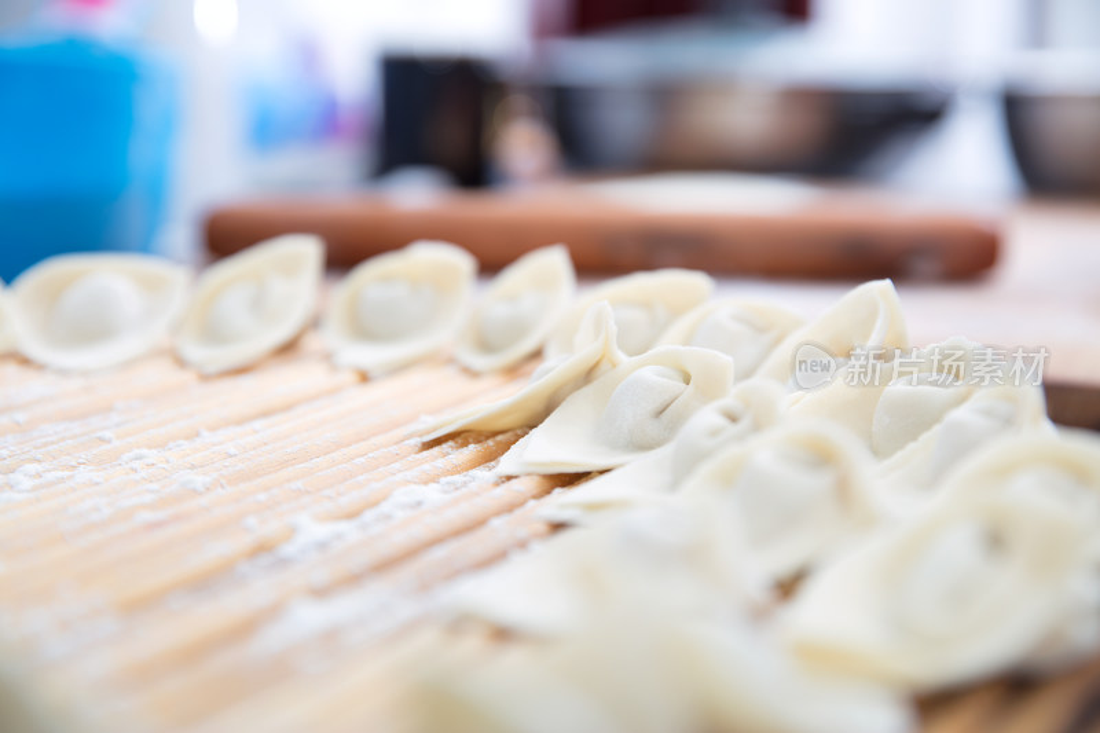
Operator: Are the camera and the wooden rolling pin less than 1000 mm apart? Write 1 for yes and 0 for no.
Robot: 1
Operator: Tell me how far into the scene the spot at pixel 695,593 sits, measured from the camera. Answer in mm. Leave out the unit.
Robot: 331
Operator: What's the camera's distance to the spot at pixel 920,553, in mm? Leave out the unit.
Robot: 343
Operator: How far does the camera sit from the spot at pixel 28,242, in mm? Leave out the unit.
Robot: 644
Operator: Camera-to-spot at pixel 1022,611 range, in mm? Leave out the unit.
Robot: 327
Operator: The spot at pixel 695,593 from the wooden rolling pin near 630,231, distance, in mm? Leave out the unit.
Robot: 360
